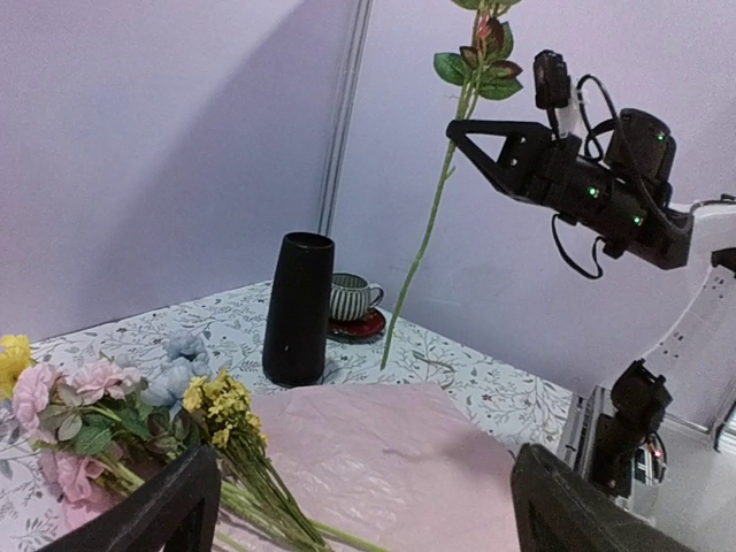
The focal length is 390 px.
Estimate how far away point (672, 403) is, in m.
0.590
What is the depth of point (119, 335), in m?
0.566
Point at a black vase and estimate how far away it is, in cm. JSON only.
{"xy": [294, 342], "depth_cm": 52.9}
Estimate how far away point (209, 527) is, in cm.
8.3
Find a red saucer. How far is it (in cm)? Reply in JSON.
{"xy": [361, 330], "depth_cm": 73.3}
